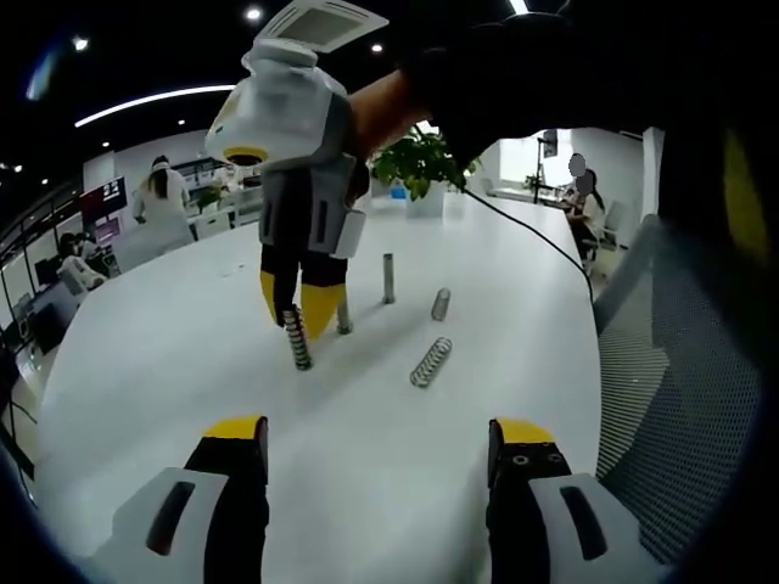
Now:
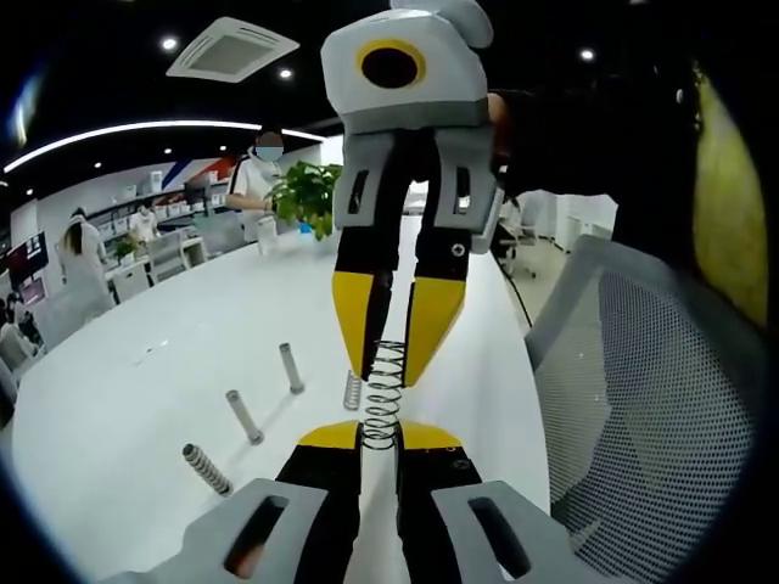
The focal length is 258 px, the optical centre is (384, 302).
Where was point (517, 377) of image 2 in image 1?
[582, 328]
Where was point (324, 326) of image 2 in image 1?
[416, 263]
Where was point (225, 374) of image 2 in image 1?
hidden
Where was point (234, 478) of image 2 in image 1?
[320, 357]
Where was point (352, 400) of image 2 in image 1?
[438, 314]
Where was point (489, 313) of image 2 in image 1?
[564, 279]
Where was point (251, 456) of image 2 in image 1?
[337, 343]
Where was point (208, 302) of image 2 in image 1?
hidden
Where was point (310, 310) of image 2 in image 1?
[404, 251]
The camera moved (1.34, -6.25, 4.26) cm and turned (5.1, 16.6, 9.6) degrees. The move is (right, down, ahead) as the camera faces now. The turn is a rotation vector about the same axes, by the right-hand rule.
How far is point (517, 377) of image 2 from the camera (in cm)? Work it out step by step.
Match in image 1: (582, 328)
Lens distortion: too large to triangulate
Depth: about 25.0 cm
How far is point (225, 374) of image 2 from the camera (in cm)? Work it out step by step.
Match in image 1: hidden, so can't triangulate
Depth: about 27.9 cm
